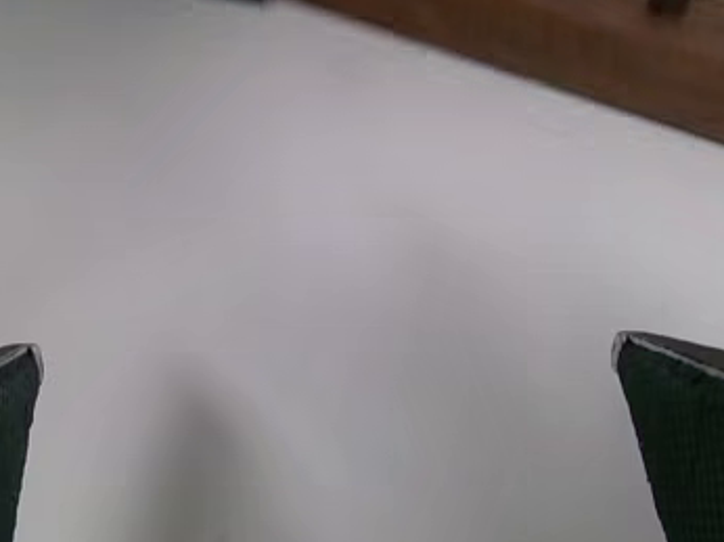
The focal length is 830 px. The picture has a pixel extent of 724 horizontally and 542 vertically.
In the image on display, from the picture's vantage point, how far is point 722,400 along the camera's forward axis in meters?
0.084

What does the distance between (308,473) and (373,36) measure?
0.419 feet

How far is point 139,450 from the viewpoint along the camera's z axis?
146 mm

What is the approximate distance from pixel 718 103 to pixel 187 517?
0.141m

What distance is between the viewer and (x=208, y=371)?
15.8cm

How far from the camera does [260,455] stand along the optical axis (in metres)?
0.148

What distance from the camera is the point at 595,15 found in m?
0.194

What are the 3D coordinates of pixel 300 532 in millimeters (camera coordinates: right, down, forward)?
(-11, 45, 139)

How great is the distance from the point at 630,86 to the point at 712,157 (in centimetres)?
2.4

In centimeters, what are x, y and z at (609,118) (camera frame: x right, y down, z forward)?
(5.7, -3.5, 20.5)

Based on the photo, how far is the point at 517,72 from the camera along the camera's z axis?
8.23 inches

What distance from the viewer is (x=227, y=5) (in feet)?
0.763

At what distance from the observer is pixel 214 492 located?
0.468 ft

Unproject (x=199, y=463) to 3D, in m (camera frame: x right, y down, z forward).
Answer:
(-0.029, 0.035, 0.146)

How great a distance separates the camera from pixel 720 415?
3.31 inches
